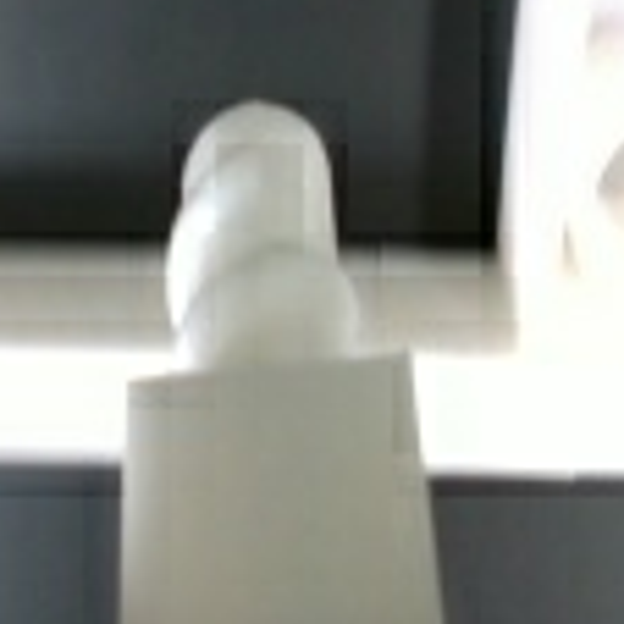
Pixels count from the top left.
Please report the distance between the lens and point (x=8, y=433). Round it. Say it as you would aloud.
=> Twenty-three centimetres.
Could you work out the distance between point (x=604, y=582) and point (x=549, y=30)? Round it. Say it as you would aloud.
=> Twelve centimetres.
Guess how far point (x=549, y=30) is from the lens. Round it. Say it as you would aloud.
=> Twenty-one centimetres.
